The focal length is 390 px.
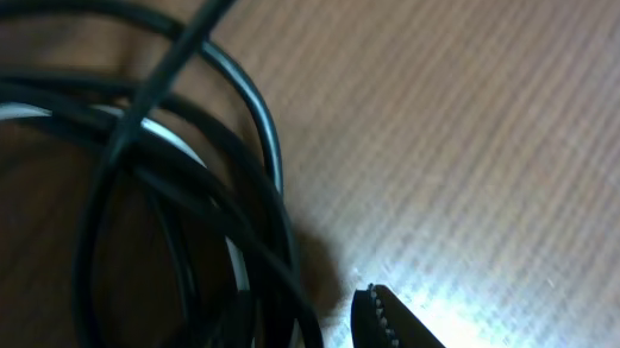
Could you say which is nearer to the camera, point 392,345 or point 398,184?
point 392,345

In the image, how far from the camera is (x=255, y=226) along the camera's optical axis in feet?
0.340

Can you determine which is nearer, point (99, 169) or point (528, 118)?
point (99, 169)

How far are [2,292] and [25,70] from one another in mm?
55

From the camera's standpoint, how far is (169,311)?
0.325ft

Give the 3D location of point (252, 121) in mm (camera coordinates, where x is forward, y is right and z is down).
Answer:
(106, -16, -14)

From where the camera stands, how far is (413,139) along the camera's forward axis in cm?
11.6

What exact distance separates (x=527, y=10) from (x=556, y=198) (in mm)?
62

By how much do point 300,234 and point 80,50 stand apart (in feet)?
0.249

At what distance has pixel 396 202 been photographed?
0.373ft

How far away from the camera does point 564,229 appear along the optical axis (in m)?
0.124

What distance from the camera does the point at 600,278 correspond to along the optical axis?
4.97 inches

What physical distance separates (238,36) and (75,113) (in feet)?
0.152

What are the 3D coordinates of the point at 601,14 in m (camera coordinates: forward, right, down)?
(0.132, 0.099, -0.054)

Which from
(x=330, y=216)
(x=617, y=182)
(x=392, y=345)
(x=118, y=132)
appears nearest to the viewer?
(x=392, y=345)

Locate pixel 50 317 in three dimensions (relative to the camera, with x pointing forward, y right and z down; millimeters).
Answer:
(93, -64, 36)

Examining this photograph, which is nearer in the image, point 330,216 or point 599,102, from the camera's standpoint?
point 330,216

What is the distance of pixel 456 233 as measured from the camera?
11.7cm

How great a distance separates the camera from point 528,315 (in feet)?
0.394

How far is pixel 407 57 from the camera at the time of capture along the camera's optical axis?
11.7cm

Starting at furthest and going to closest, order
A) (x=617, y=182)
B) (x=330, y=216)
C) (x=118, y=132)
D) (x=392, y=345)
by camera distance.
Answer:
(x=617, y=182)
(x=330, y=216)
(x=118, y=132)
(x=392, y=345)

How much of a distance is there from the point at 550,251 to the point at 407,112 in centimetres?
6.4

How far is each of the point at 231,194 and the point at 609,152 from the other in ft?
0.410
